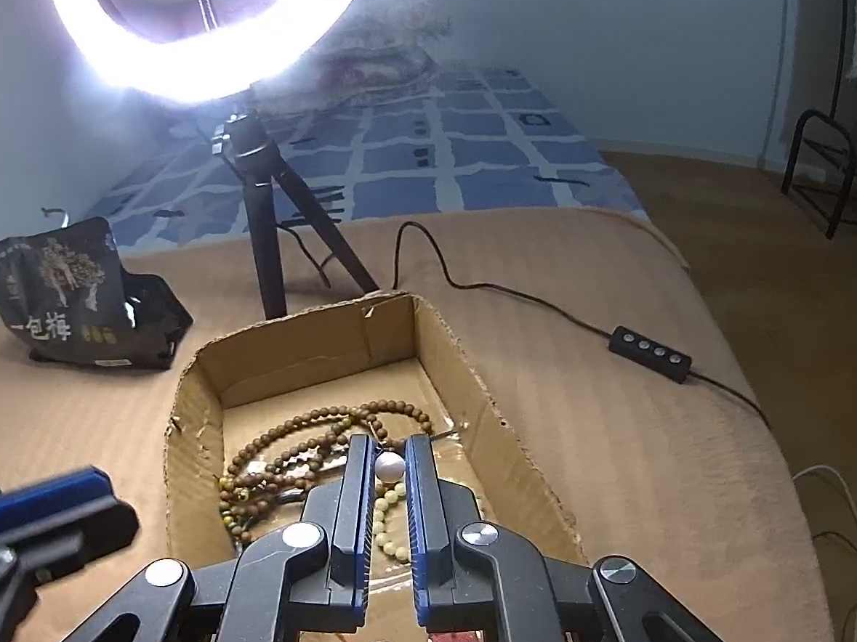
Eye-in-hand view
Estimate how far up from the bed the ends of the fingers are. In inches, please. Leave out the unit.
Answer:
5.2
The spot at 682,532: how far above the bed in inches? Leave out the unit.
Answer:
0.0
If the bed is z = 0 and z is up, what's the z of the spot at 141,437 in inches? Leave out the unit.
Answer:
0.0
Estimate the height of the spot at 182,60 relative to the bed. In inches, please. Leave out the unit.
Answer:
9.3
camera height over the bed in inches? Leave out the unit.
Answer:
9.7
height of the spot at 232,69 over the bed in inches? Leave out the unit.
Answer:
8.7
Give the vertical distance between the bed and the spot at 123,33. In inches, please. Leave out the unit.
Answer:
10.7
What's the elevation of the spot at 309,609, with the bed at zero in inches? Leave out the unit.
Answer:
6.6
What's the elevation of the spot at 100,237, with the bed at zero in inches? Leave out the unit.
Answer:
5.0
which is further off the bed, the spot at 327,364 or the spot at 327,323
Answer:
spot at 327,323
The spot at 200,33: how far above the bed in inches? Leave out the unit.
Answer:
9.9
